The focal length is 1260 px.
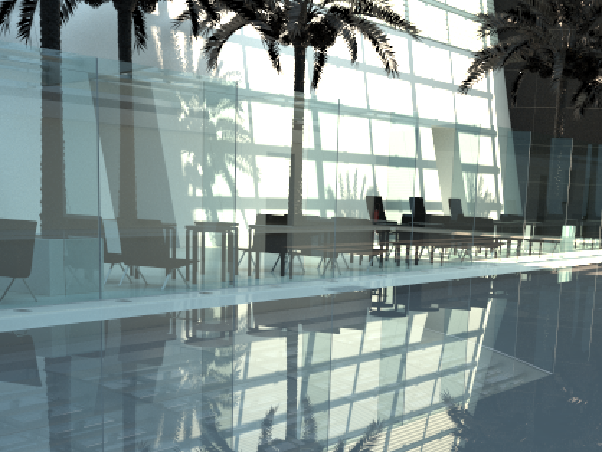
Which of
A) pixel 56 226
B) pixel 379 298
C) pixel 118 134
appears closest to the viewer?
pixel 56 226

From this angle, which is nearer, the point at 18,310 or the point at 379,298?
the point at 18,310

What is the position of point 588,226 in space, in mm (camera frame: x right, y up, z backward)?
(7030, 17, -31250)

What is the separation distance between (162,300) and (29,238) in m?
2.00

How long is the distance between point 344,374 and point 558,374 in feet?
6.16

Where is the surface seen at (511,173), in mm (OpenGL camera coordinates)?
(4306, 1056, -26364)

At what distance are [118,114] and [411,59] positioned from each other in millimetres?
24089

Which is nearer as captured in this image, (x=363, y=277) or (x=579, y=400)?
(x=579, y=400)

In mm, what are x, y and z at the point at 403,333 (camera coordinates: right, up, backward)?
(1069, -1092, -13217)

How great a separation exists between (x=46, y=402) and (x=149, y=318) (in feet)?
17.2

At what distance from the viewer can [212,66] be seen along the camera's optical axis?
27964 millimetres

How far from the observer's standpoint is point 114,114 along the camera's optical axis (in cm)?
1511

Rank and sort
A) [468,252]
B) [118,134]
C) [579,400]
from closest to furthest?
[579,400], [118,134], [468,252]

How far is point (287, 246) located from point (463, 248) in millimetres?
6625

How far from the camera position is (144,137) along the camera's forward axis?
15.6m

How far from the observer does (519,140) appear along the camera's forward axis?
26.6m

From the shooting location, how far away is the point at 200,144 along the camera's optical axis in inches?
655

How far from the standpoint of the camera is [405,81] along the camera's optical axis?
1489 inches

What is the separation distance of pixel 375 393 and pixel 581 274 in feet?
52.1

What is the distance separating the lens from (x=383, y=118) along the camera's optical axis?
21.1 metres

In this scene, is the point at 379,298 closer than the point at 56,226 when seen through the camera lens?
No

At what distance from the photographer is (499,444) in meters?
7.49

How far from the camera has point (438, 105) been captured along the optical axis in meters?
39.7
